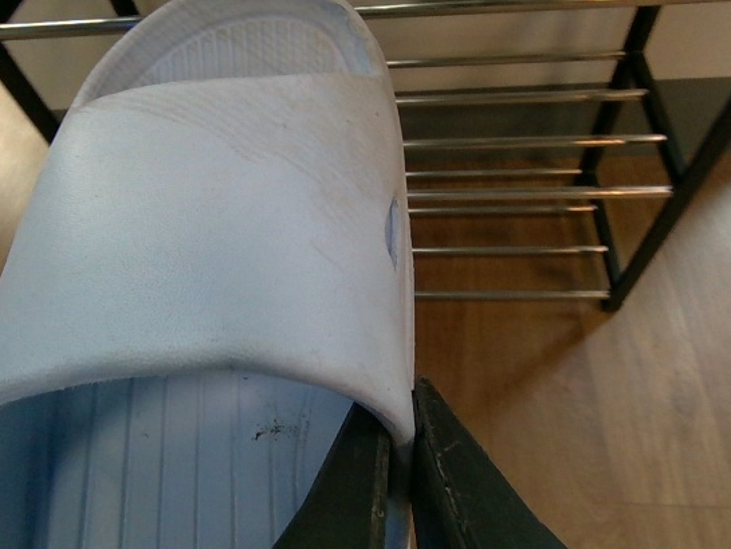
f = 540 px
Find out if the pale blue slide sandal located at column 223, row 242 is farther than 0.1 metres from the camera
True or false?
false
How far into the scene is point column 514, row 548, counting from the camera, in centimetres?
6.1 centimetres
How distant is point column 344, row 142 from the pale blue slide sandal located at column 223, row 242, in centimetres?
3.5 centimetres
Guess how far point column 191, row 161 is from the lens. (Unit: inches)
3.7 inches
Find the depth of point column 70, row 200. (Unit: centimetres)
9.1 centimetres
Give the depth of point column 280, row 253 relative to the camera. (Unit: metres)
0.083 metres
